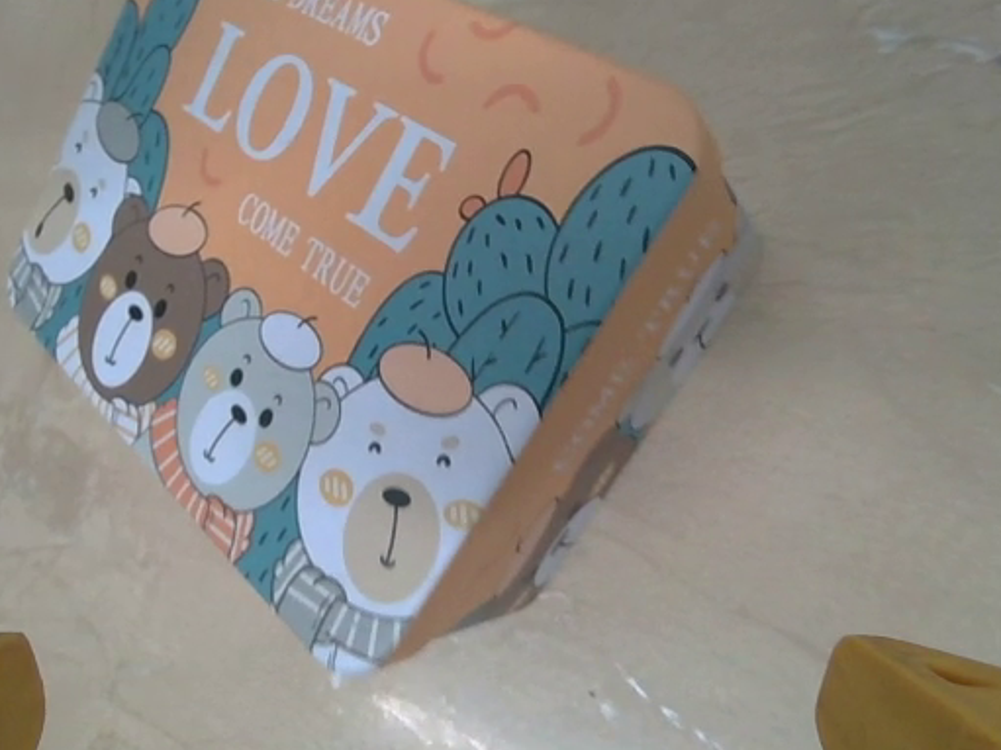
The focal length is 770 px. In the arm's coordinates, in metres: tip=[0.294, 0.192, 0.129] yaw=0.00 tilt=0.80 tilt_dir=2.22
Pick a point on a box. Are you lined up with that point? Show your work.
Box: at (381, 259)
Spot straight below the gripper: (681, 598)
Offset right in the image ≈ -0.037 m
Offset up in the image ≈ 0.073 m
Image right, in the arm's axes = (cos(yaw), sin(yaw)) = (cos(0.00), sin(0.00)) = (1.000, 0.000)
Image up, in the arm's axes = (-sin(yaw), cos(yaw)) = (0.000, 1.000)
Move = offset right × image right + offset up × image up = -0.037 × (1.000, 0.000) + 0.073 × (0.000, 1.000) = (-0.037, 0.073) m
New position = tip + move = (0.294, 0.192) + (-0.037, 0.073) = (0.257, 0.265) m
Length of the move = √((-0.037)² + 0.073²) = 0.082 m
Lined up (within 0.02 m)? 0.082 ≥ 0.02, so no
